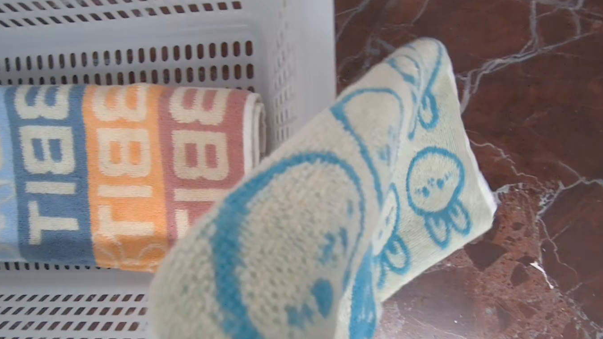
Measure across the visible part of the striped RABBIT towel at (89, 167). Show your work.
Real size ≈ 12.5 cm
Opposite edges: (89, 86), (89, 264)
Size in the image = 264 − 86 = 178 px
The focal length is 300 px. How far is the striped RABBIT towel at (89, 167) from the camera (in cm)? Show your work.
Depth = focal length × real size ÷ size in the image = 300 × 12.5 ÷ 178 = 21.1 cm
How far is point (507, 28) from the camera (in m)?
0.223
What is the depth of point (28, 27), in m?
0.227
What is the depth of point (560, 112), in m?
0.228
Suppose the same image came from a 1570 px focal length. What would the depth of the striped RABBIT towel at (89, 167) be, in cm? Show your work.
Depth = focal length × real size ÷ size in the image = 1570 × 12.5 ÷ 178 = 110.3 cm
